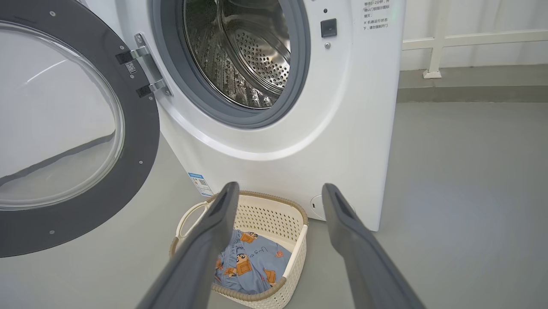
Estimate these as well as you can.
What's the z-distance of the small cream plastic basket near (274, 201) from the camera? Answer: 50.9 centimeters
Please identify which of the small blue label sticker near (200, 183) and point (265, 205) is nearest the camera. Answer: Point (265, 205)
Quick one: depth of point (234, 99)? Answer: 51.4 centimeters
Could you tell me how far apart the small blue label sticker near (200, 183) and the small cream plastic basket near (274, 201) really are? Answer: 31.0 centimeters
Distance of point (123, 148) relative to point (173, 222)? Answer: 34.1 centimeters
what is distance of point (173, 222) to the camera Answer: 68.4 centimeters
Would point (498, 65) be farther from the viewpoint than point (266, 156)? Yes or no? Answer: Yes
